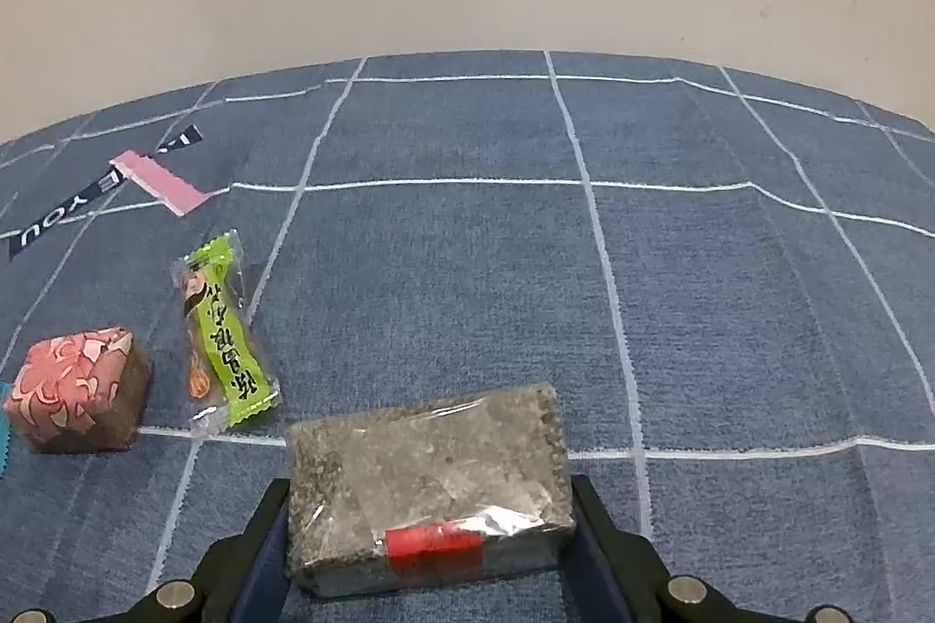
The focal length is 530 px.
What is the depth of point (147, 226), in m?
0.223
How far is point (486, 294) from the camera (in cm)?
17.1
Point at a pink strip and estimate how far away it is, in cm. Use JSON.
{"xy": [179, 196], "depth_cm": 23.7}
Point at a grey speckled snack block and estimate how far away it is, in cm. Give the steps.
Pixel: (452, 490)
Edges: (289, 516), (567, 471)
Size in the image = √((567 − 289)² + (516 − 471)²) = 282 px
Physical size ≈ 5.5 cm
Distance = focal length × physical size ÷ size in the image = 530 × 5.5 ÷ 282 = 10.3 cm
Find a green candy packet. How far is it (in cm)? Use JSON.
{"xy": [241, 385], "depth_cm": 14.9}
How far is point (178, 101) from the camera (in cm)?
33.2
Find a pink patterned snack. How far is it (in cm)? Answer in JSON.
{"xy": [79, 389], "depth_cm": 13.2}
